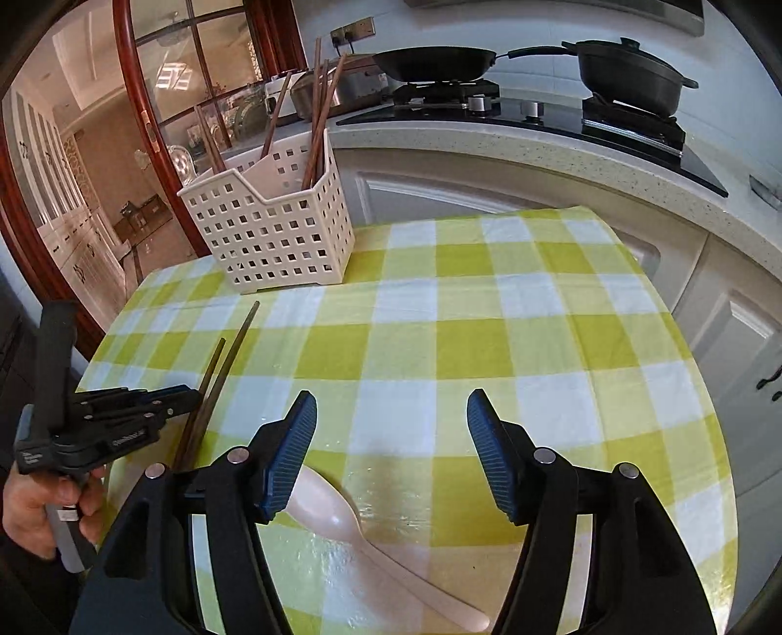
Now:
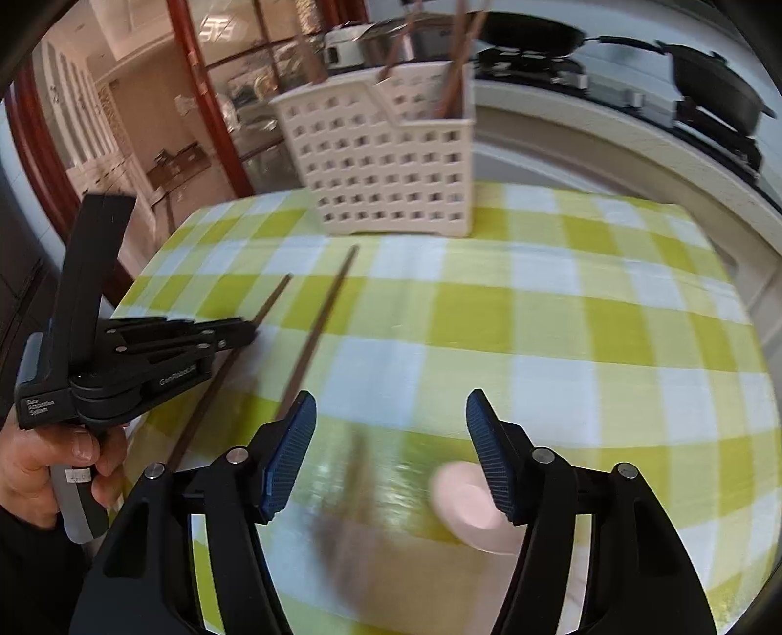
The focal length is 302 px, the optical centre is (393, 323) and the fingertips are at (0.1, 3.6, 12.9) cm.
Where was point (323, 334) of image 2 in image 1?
[228, 376]
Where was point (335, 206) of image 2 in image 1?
[238, 271]
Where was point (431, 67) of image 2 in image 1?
[299, 138]
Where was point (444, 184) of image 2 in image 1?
[309, 243]
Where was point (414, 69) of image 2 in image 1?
[288, 141]
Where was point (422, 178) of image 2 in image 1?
[291, 241]
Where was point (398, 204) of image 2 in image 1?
[281, 264]
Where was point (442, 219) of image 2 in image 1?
[316, 271]
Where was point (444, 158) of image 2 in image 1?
[303, 223]
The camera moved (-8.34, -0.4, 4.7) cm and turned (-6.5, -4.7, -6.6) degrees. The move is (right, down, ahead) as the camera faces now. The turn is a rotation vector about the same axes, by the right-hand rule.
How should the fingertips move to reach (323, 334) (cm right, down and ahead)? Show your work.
In image 1: (228, 376)
Lens distortion: too large to triangulate
Depth ≈ 21.0 cm
Right of the camera = (x - centre x) * depth / focal length = (323 - 393) * 21.0 / 302 = -4.9 cm
Down from the camera = (y - centre y) * depth / focal length = (334 - 323) * 21.0 / 302 = 0.8 cm
Offset = (right, down, depth) - fingertips = (-4.9, 0.8, 21.0) - (0.1, 3.6, 12.9) = (-5.0, -2.8, 8.1) cm
Would the fingertips close on that exact spot? no
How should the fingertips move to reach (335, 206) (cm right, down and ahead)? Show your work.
In image 1: (238, 271)
Lens distortion: too large to triangulate
Depth ≈ 25.2 cm
Right of the camera ≈ -5.2 cm
Down from the camera ≈ -10.4 cm
Offset = (right, down, depth) - fingertips = (-5.2, -10.4, 25.2) - (0.1, 3.6, 12.9) = (-5.3, -14.0, 12.3) cm
Would the fingertips close on that exact spot? no
